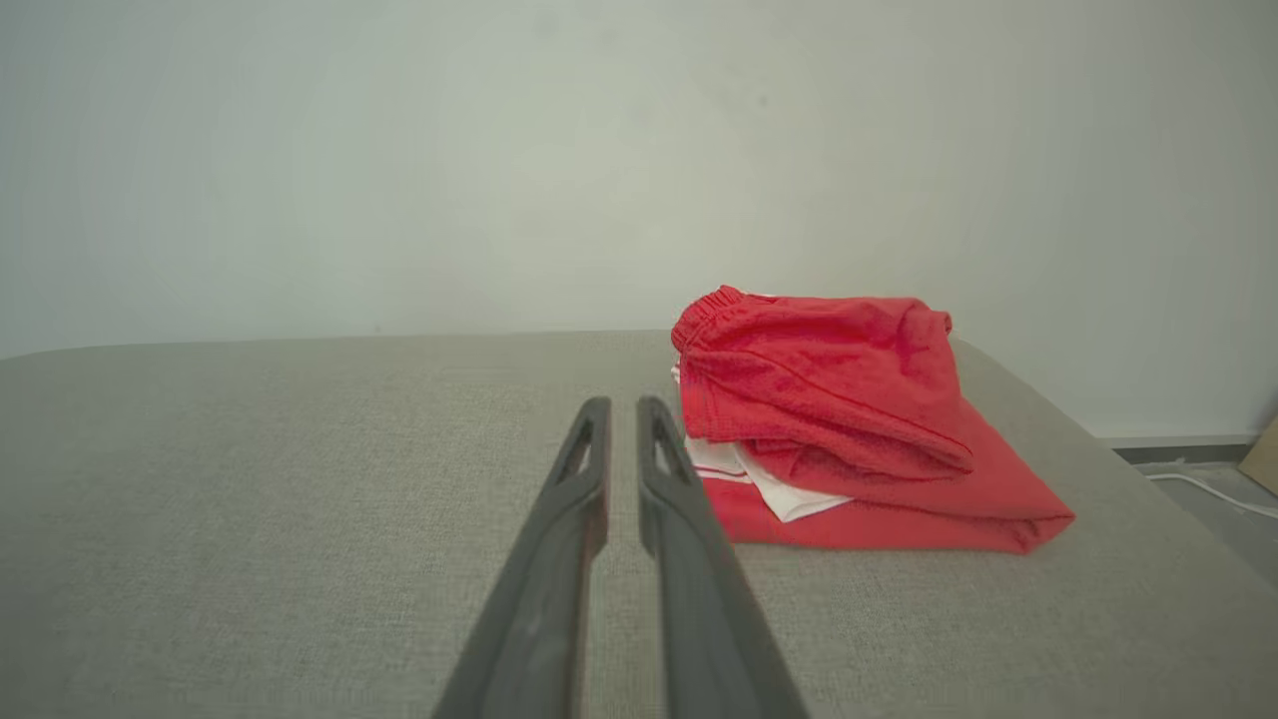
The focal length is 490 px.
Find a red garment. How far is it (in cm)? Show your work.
Location: (819, 377)
Opposite edges: (865, 547), (881, 298)
Apparent size = √((881 − 865)² + (547 − 298)²) = 250 px
Actual size ≈ 13.5 cm
Distance from the camera = focal length × actual size / apparent size = 490 × 13.5 / 250 = 26.5 cm
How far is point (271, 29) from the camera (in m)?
0.477
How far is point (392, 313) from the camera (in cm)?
62.2
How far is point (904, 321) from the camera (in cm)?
28.1
